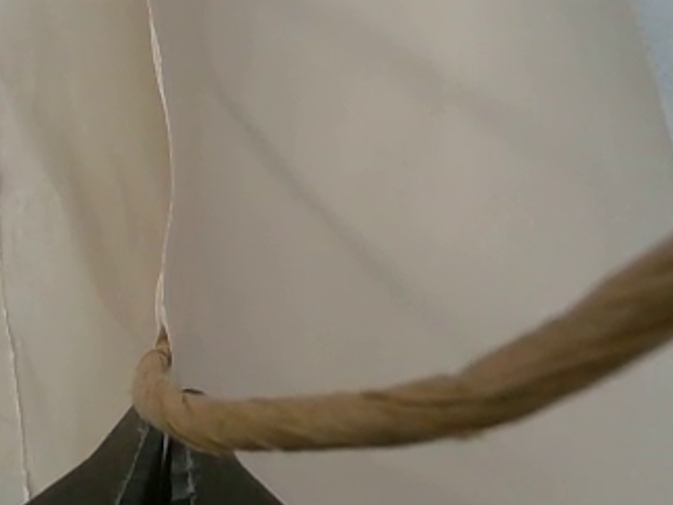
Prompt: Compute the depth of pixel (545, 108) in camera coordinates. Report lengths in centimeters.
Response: 37.6 cm

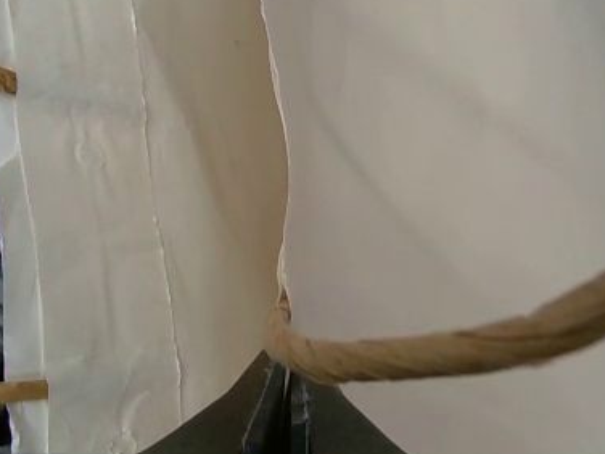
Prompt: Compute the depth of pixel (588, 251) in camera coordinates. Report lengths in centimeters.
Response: 32.0 cm

